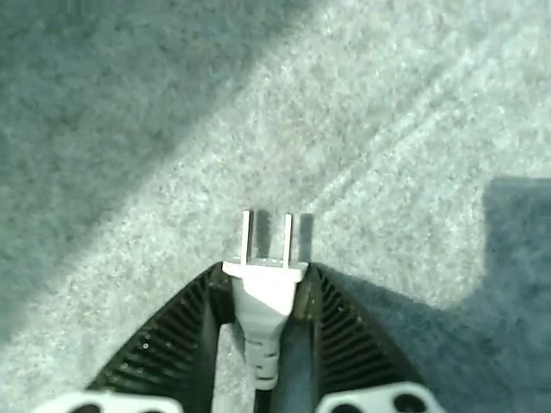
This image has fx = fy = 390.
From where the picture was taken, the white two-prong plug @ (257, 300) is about 11.0 cm away.
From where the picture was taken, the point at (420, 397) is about 7.7 cm away.
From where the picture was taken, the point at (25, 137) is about 12.3 cm away.
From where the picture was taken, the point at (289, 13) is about 12.3 cm away.
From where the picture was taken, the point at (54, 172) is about 12.5 cm away.
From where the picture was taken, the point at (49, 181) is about 12.5 cm away.
